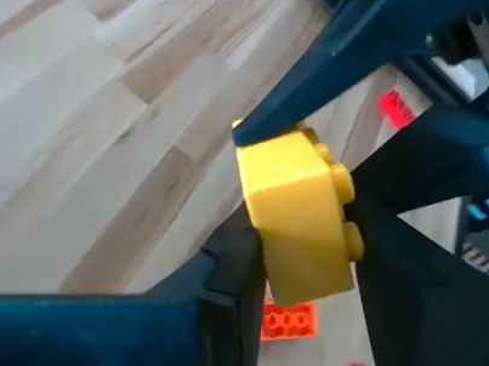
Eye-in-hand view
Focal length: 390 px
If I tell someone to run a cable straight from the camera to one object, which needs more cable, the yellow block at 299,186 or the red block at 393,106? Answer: The red block
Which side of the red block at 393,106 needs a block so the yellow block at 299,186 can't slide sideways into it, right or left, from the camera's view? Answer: Left
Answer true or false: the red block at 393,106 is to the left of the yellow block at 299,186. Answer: False
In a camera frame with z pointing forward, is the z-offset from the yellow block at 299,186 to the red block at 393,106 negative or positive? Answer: Positive
